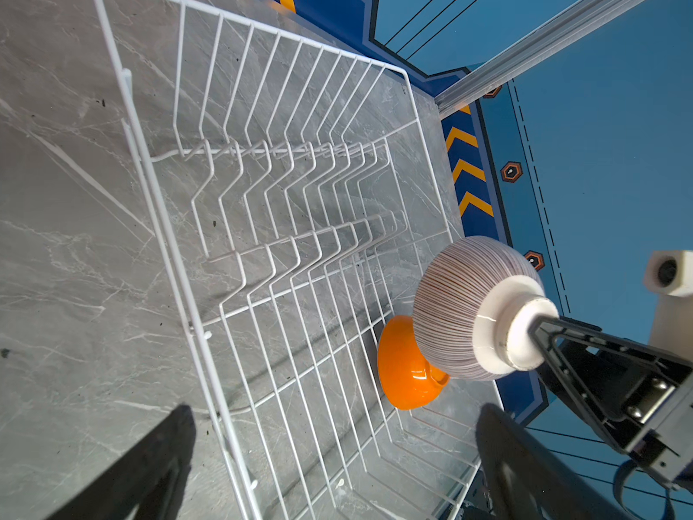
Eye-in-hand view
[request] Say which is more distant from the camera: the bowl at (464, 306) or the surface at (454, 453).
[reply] It's the surface at (454, 453).
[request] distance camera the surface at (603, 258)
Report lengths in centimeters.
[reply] 57.8 centimeters from the camera.
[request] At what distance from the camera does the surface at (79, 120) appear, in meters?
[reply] Close to 0.228 meters.
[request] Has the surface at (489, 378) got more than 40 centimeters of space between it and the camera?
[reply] no
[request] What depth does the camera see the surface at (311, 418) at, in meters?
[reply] Somewhere near 0.330 meters.
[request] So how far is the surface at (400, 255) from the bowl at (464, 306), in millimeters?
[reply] My estimate is 295 millimeters.
